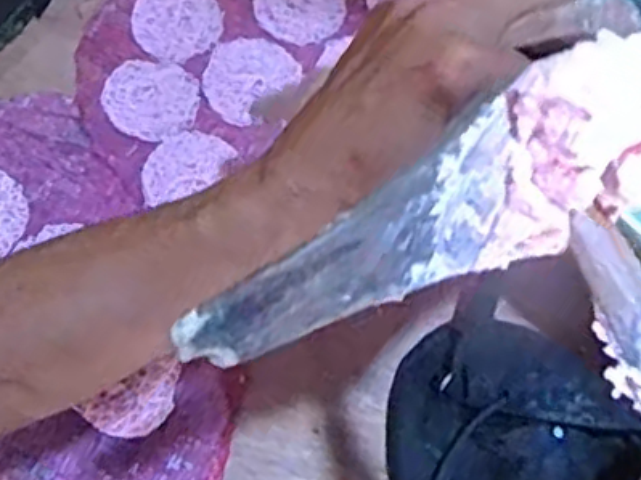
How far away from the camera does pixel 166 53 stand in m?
0.684

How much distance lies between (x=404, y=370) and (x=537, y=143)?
13.17 inches

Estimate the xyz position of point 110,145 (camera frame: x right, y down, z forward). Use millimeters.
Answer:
(-158, -71, 655)

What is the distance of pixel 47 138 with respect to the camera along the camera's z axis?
0.651 meters

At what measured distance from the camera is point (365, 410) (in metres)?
0.612

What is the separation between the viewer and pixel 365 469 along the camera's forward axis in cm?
59.9

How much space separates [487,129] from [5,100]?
0.464 m

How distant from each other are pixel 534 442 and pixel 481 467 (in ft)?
0.122

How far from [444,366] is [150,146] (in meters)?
0.261

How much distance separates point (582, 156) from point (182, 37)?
462 millimetres

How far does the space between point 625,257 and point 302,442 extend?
1.095 feet

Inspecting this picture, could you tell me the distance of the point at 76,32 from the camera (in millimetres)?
682

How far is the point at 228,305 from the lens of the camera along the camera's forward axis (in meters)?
0.279

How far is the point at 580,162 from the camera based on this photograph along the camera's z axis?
0.965 ft

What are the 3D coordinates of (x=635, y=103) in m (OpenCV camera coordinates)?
(0.098, -0.044, 0.286)

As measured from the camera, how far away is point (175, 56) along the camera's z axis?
0.685 meters

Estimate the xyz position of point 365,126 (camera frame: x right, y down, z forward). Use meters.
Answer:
(0.016, -0.043, 0.337)

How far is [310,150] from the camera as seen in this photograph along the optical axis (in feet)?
1.142
